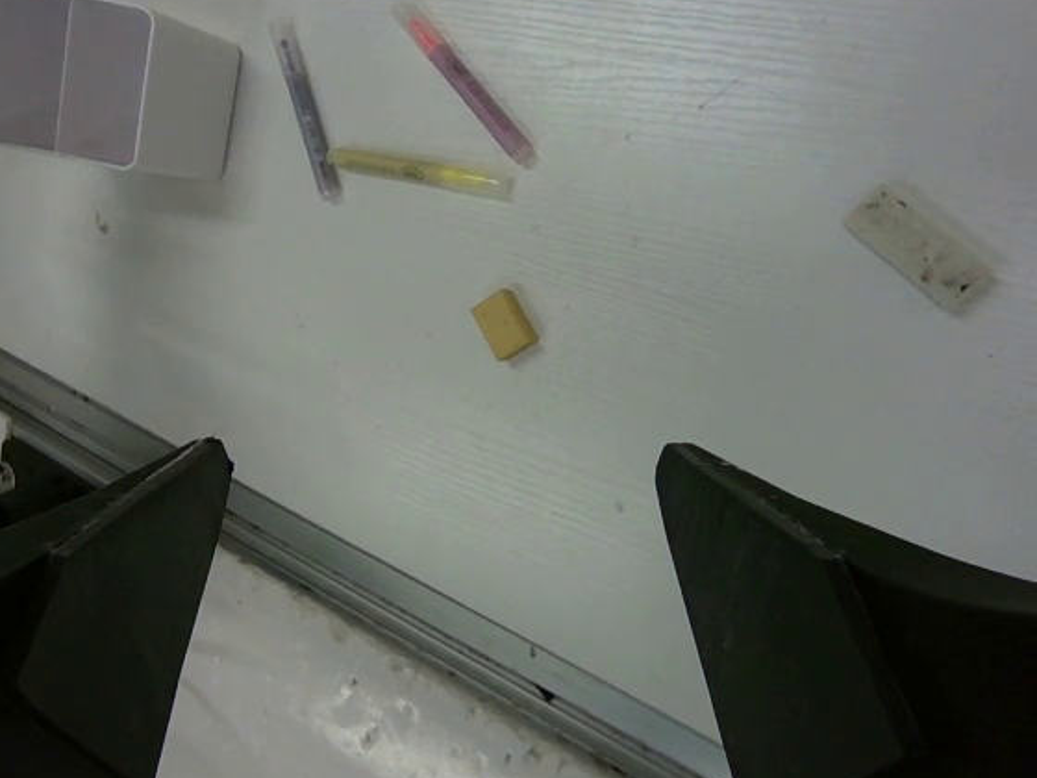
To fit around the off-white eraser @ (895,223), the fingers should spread 27 millimeters.
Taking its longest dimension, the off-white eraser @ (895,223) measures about 56 millimeters.
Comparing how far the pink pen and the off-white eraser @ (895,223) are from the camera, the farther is the pink pen.
